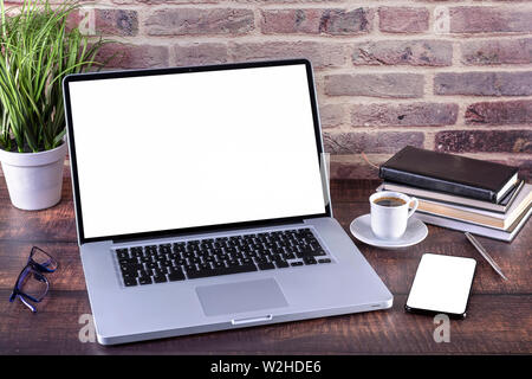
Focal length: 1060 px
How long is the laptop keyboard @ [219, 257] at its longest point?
The physical length of the laptop keyboard @ [219, 257] comes to roughly 0.27 m.

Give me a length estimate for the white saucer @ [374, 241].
Measured along its longest side, the white saucer @ [374, 241] is about 0.11 m.

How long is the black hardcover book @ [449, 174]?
In real life, the black hardcover book @ [449, 174] is about 0.19 m long.

